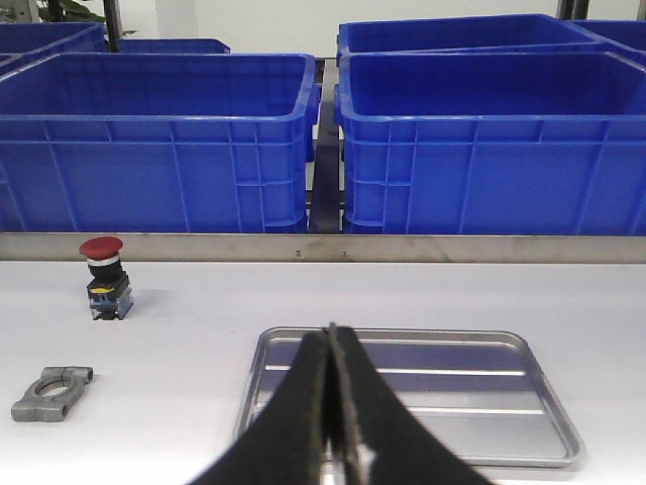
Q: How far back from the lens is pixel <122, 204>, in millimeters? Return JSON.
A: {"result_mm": 568}
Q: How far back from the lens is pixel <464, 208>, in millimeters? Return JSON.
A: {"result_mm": 543}
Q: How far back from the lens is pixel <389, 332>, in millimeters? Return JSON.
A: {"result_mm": 443}
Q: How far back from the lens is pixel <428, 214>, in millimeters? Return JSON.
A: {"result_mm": 551}
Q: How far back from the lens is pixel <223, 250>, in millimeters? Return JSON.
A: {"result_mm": 584}
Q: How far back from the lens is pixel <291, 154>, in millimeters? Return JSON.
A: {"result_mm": 529}
